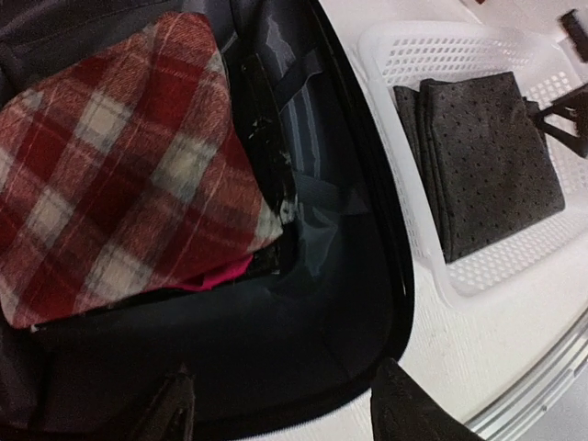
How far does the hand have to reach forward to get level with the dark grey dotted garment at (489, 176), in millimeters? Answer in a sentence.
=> The gripper's remaining advance to be level with the dark grey dotted garment at (489, 176) is 242 millimeters.
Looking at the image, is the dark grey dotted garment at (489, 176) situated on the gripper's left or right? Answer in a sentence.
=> Horizontally, the dark grey dotted garment at (489, 176) is offset from the gripper to the right.
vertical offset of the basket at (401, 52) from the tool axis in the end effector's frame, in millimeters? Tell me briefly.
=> Shift 117 millimeters up.
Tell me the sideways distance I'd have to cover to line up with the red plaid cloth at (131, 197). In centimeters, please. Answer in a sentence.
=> Seen from the wrist camera, the red plaid cloth at (131, 197) is offset from the fingertips by 11.1 centimeters to the left.
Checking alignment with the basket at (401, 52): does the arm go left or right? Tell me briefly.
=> Measured against the claw, the basket at (401, 52) lies right.
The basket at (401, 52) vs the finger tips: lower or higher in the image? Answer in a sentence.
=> In the image, the basket at (401, 52) appears higher than the finger tips.
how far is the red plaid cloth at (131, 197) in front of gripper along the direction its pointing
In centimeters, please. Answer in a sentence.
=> The approach depth from the fingertips to the red plaid cloth at (131, 197) is about 13.4 centimeters.
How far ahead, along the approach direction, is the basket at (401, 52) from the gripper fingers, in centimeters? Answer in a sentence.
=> The forward distance from the fingertips along the approach axis to the basket at (401, 52) is 24.5 centimeters.
